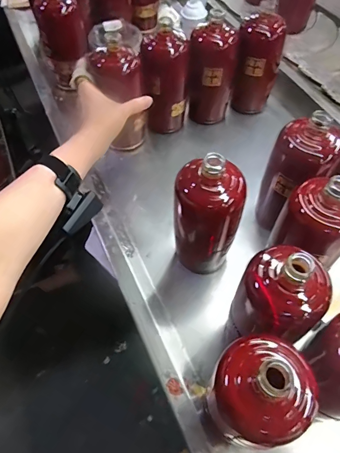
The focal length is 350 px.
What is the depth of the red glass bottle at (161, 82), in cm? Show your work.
Endpoints: (164, 16), (164, 134)
Real span: about 20.8 cm
Span in pixels = 134 - 16 = 118 px
Distance from the camera = focal length * real span / span in pixels = 350 * 20.8 / 118 = 61.7 cm
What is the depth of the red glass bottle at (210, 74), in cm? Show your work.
Endpoints: (218, 9), (205, 125)
Real span: about 21.1 cm
Span in pixels = sqrt((218 - 205)^2 + (125 - 9)^2) = 117 px
Distance from the camera = focal length * real span / span in pixels = 350 * 21.1 / 117 = 63.1 cm
